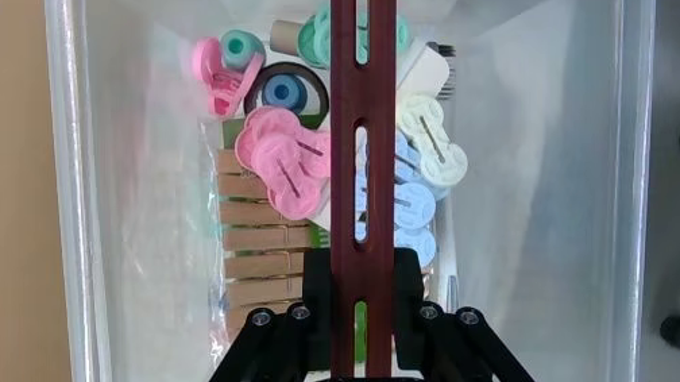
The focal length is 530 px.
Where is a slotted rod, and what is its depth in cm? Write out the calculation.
Position in the image: (362, 89)
Endpoints: (331, 131), (394, 131)
Apparent size = 394 - 331 = 63 px
True size ≈ 1.9 cm
Depth = focal length * true size / apparent size = 530 * 1.9 / 63 = 16.0 cm
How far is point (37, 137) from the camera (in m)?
0.424
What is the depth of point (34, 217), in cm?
43.4
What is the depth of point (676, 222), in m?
1.045
